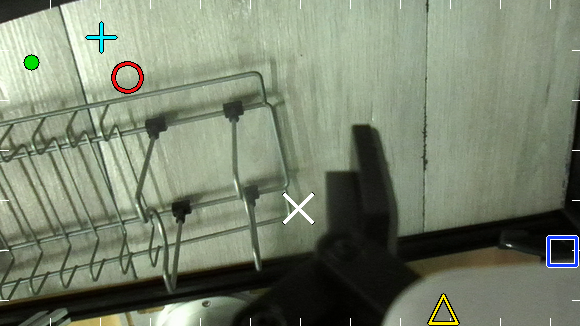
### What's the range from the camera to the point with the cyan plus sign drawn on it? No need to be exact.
around 44 cm

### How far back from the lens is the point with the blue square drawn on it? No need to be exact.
around 57 cm

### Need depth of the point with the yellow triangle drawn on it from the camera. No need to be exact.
around 8 cm

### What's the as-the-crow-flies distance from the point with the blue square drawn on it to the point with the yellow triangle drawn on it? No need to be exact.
around 57 cm

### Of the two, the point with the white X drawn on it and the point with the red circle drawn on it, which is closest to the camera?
the point with the red circle drawn on it

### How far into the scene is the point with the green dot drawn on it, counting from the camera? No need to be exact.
around 45 cm

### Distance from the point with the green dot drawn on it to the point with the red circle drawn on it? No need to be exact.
around 8 cm

